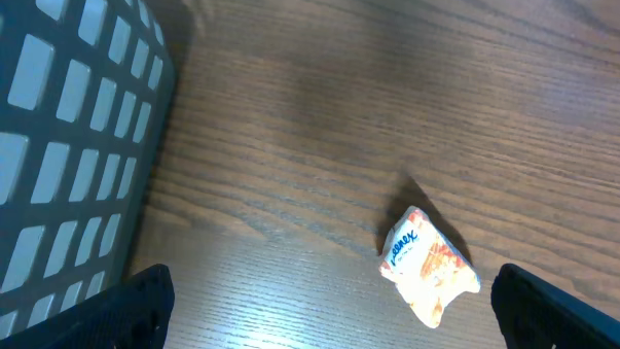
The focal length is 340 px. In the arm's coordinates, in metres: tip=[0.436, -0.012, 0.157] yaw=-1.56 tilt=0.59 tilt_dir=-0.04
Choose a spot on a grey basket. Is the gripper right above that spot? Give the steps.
Grey basket: pixel (87, 67)
Where the gripper would land: (322, 236)
Gap right in the picture ≈ -0.108 m
Gap up in the picture ≈ 0.082 m
Picture right, in the arm's axes = (cos(yaw), sin(yaw)) = (cos(-1.56), sin(-1.56)) = (0.011, -1.000)
Picture up, in the arm's axes = (-sin(yaw), cos(yaw)) = (1.000, 0.011)
Move = gap right × picture right + gap up × picture up = -0.108 × (0.011, -1.000) + 0.082 × (1.000, 0.011) = (0.081, 0.109) m
Goal = tip + move = (0.436, -0.012) + (0.081, 0.109) = (0.517, 0.097) m
Distance to move = √(0.081² + 0.109²) = 0.136 m
Lined up (within 0.02 m)? 0.136 ≥ 0.02, so no
